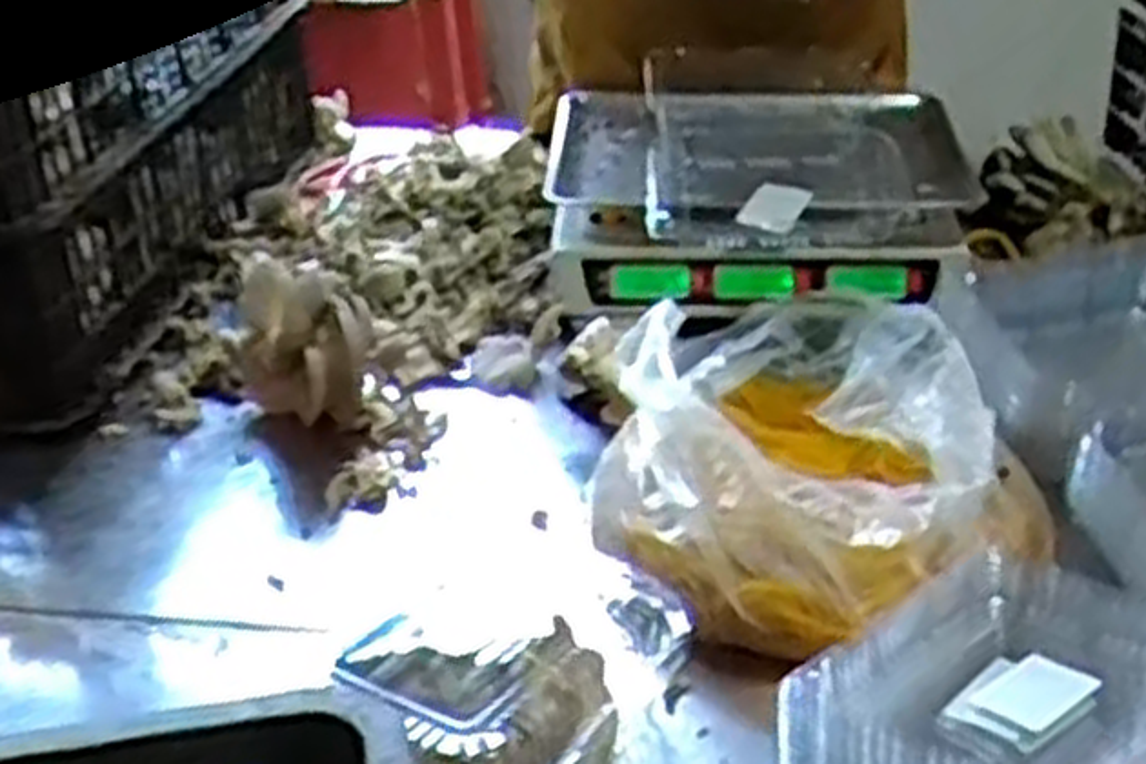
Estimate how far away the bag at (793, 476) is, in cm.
93.3
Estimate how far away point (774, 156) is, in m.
1.173
